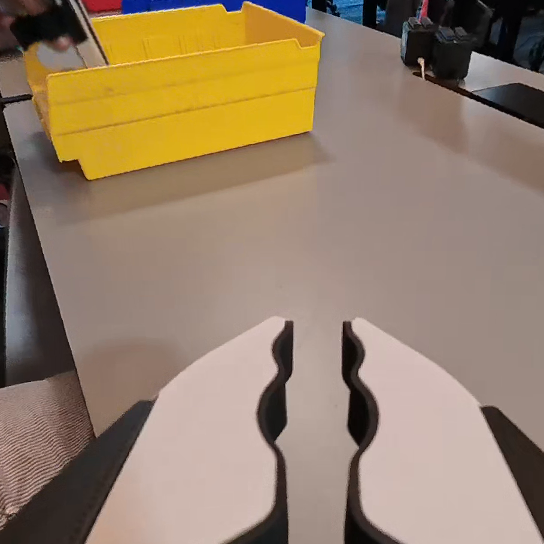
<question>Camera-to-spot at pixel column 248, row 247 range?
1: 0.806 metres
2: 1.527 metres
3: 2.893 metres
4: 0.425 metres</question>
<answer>4</answer>
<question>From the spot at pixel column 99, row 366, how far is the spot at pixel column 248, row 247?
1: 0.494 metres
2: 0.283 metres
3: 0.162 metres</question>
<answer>3</answer>
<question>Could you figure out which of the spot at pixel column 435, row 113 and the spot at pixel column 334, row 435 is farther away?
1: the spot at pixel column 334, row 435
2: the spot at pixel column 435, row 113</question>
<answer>2</answer>
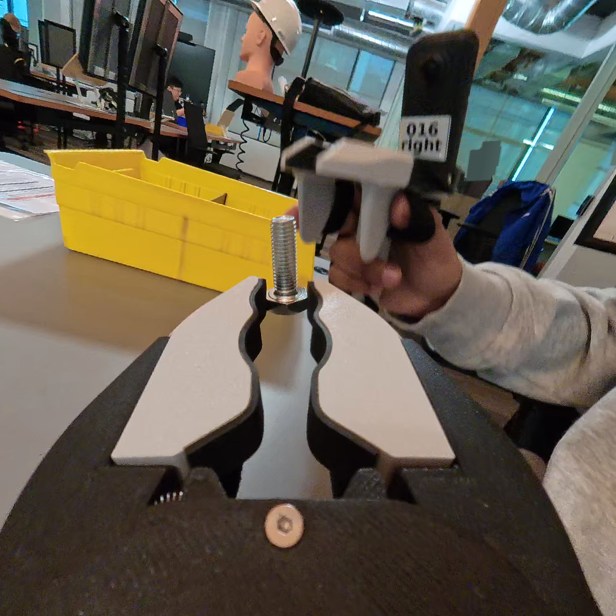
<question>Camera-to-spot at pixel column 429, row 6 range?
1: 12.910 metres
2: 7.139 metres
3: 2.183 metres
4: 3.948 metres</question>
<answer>4</answer>
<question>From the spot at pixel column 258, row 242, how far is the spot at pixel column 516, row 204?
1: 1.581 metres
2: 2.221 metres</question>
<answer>2</answer>
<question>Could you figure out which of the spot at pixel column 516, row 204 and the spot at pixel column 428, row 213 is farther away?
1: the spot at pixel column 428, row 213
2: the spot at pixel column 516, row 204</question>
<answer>2</answer>
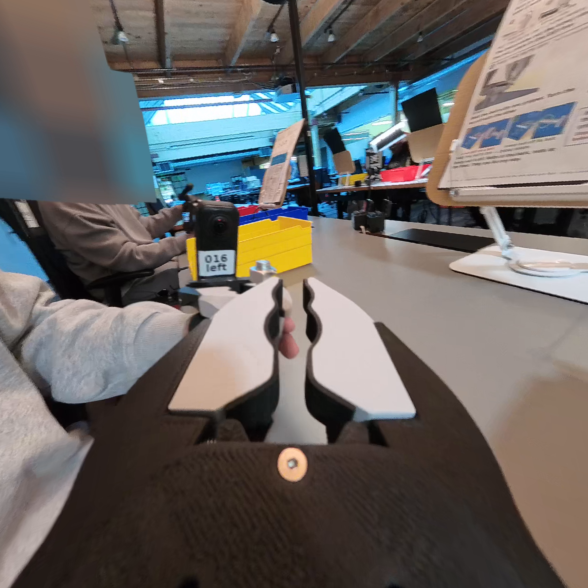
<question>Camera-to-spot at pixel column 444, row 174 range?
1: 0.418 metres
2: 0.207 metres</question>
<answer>1</answer>
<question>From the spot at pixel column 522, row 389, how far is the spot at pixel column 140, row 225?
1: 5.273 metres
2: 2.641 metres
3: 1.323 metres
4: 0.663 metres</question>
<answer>3</answer>
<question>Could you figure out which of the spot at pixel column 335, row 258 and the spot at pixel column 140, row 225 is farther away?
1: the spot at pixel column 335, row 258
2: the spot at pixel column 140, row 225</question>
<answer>2</answer>
